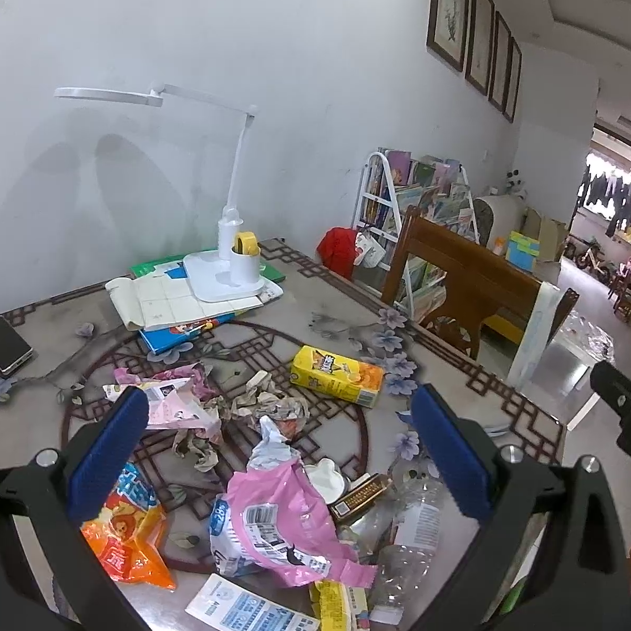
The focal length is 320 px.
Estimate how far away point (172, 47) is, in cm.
49.4
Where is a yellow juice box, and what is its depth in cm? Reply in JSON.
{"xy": [342, 378], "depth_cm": 45.0}
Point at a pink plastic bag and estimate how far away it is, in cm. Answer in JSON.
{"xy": [284, 527], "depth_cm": 21.5}
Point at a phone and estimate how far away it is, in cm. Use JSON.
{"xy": [4, 337], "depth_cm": 42.8}
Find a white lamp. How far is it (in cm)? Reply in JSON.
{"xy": [208, 268], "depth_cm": 67.4}
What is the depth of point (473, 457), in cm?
6.9
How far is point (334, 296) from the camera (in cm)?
70.3
